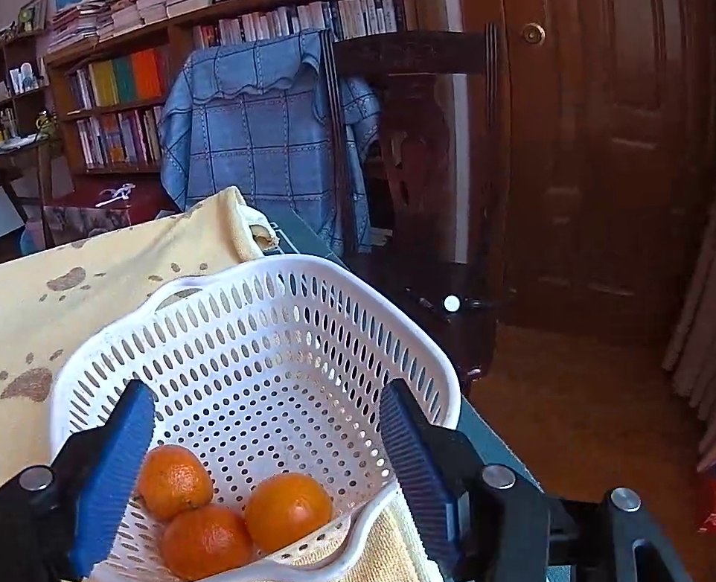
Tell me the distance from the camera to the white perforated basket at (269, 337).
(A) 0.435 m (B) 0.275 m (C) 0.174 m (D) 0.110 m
B
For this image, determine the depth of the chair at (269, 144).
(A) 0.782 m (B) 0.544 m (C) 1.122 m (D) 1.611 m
C
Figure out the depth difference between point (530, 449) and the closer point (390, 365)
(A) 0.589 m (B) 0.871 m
B
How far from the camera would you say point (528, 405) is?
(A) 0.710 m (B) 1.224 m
B
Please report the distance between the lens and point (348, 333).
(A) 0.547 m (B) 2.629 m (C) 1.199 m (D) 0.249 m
D
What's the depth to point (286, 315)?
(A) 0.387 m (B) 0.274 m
B
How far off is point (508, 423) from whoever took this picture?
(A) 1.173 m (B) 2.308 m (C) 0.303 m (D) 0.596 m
A
